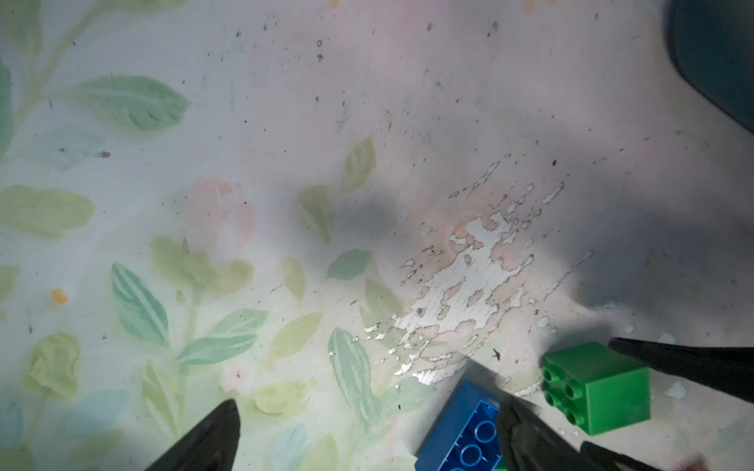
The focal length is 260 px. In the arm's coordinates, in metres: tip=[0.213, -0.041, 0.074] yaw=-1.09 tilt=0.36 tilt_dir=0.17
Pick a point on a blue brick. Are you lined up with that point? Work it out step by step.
Blue brick: at (462, 447)
Spot straight below the gripper: (352, 329)
Offset right in the image ≈ 0.061 m
Offset up in the image ≈ -0.060 m
Image right, in the arm's axes = (cos(yaw), sin(yaw)) = (cos(-1.09), sin(-1.09)) = (0.462, -0.887)
Image up, in the arm's axes = (-sin(yaw), cos(yaw)) = (0.887, 0.462)
Move = offset right × image right + offset up × image up = 0.061 × (0.462, -0.887) + (-0.060) × (0.887, 0.462) = (-0.025, -0.082) m
New position = tip + move = (0.213, -0.041) + (-0.025, -0.082) = (0.188, -0.123) m
Distance to move = √((-0.025)² + (-0.082)²) = 0.086 m
Lined up (within 0.02 m)? 0.086 ≥ 0.02, so no
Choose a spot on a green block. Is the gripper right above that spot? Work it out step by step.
Green block: at (595, 386)
Spot straight below the gripper: (352, 329)
Offset right in the image ≈ 0.132 m
Offset up in the image ≈ -0.024 m
Image right, in the arm's axes = (cos(yaw), sin(yaw)) = (cos(-1.09), sin(-1.09)) = (0.462, -0.887)
Image up, in the arm's axes = (-sin(yaw), cos(yaw)) = (0.887, 0.462)
Move = offset right × image right + offset up × image up = 0.132 × (0.462, -0.887) + (-0.024) × (0.887, 0.462) = (0.040, -0.128) m
New position = tip + move = (0.213, -0.041) + (0.040, -0.128) = (0.253, -0.169) m
Distance to move = √(0.040² + (-0.128)²) = 0.134 m
Lined up (within 0.02 m)? 0.134 ≥ 0.02, so no
